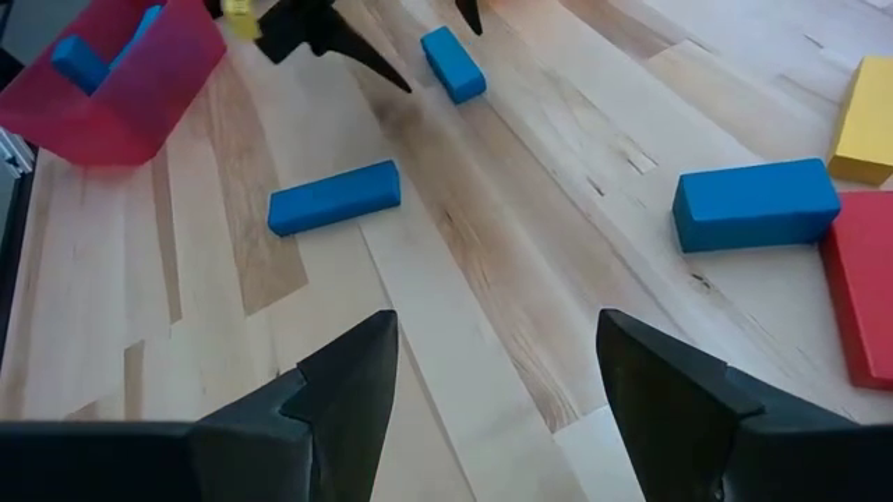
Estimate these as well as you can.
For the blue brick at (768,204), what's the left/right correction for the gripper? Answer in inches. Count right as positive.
5.2
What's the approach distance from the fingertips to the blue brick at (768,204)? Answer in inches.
4.1
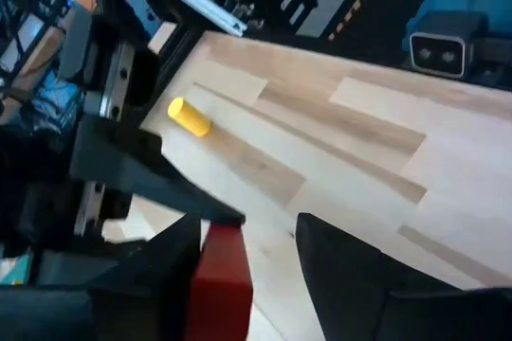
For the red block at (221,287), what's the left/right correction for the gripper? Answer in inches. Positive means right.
-0.4
